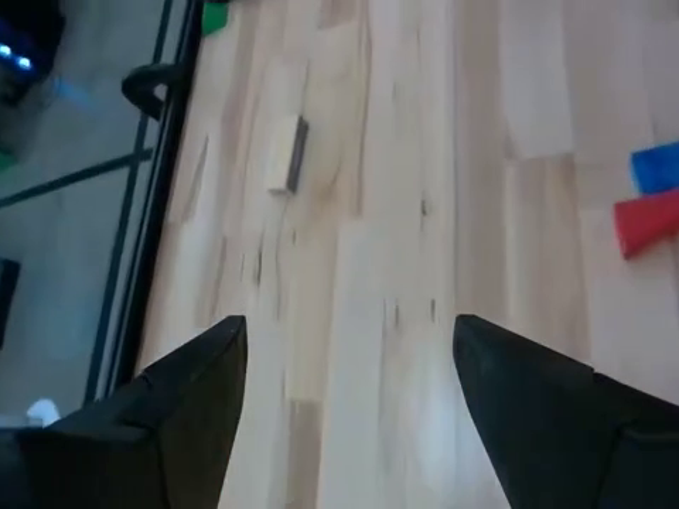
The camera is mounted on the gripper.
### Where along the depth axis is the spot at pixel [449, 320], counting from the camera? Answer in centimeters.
32.2

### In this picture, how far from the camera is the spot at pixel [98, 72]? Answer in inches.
103.4

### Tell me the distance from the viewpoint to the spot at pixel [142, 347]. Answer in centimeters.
46.1

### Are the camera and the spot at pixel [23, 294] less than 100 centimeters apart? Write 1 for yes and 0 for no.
0

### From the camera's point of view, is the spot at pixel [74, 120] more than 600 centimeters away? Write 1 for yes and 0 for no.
0

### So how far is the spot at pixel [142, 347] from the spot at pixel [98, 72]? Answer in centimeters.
275.7

